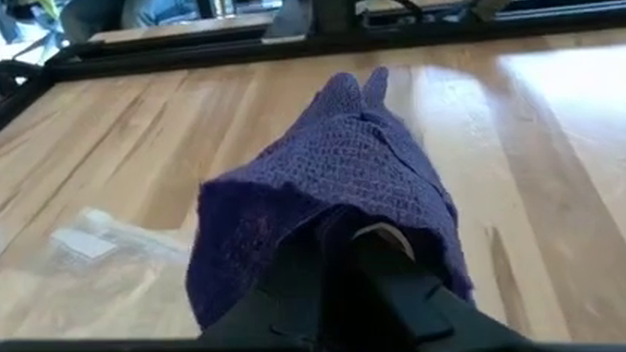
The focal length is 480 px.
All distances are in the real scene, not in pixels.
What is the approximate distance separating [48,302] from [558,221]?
30.9 centimetres

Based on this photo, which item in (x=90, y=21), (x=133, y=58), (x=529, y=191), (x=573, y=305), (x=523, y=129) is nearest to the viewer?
(x=573, y=305)

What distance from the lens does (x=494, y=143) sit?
0.359 m

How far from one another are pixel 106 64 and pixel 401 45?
0.355 meters

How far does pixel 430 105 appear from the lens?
417mm

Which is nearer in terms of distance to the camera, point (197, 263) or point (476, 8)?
point (197, 263)

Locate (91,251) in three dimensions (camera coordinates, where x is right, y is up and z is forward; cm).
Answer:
(-15.2, -5.2, 32.1)

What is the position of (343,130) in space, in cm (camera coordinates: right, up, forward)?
(0.7, 1.1, 11.7)

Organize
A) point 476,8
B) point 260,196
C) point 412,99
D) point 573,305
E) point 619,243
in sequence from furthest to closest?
point 476,8, point 412,99, point 619,243, point 573,305, point 260,196

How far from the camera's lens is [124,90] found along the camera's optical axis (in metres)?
0.542

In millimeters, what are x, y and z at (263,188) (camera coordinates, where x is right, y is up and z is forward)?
(-11, -3, 102)

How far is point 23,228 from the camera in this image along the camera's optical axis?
0.353 meters

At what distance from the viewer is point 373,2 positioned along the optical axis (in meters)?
0.595

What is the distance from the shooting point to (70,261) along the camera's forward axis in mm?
316

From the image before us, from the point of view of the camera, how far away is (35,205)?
377 millimetres

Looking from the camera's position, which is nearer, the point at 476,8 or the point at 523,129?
the point at 523,129

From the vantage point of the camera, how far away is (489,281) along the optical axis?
0.860ft

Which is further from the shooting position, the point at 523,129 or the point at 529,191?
the point at 523,129

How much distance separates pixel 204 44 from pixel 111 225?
31.7 centimetres

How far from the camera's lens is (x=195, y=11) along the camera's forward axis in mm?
2273

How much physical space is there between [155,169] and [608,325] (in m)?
0.323

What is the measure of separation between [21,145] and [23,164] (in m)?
0.044

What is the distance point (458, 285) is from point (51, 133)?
0.488m
